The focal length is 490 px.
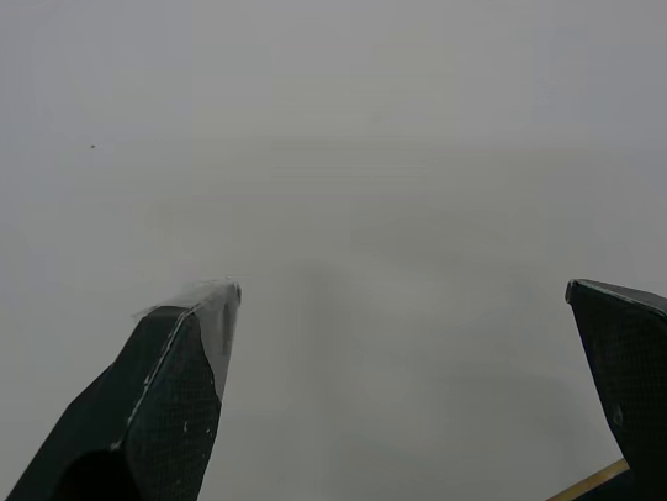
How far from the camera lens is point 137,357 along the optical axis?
0.07m

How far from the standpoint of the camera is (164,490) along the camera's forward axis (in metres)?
0.06

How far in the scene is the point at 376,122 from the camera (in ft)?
0.52

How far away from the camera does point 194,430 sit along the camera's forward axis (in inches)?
2.87

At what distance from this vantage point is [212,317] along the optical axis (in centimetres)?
8.4

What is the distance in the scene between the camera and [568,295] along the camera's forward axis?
98mm

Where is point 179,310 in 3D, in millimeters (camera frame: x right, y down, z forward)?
(-23, 9, 74)

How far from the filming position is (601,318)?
3.33 inches

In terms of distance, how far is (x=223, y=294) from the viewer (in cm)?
9.2

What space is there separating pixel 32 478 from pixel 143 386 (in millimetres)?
15

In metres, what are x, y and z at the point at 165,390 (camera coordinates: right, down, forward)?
(-0.023, 0.019, 0.065)

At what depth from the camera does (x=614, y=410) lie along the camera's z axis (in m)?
0.08

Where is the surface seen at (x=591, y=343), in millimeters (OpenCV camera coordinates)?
(48, 17, 88)
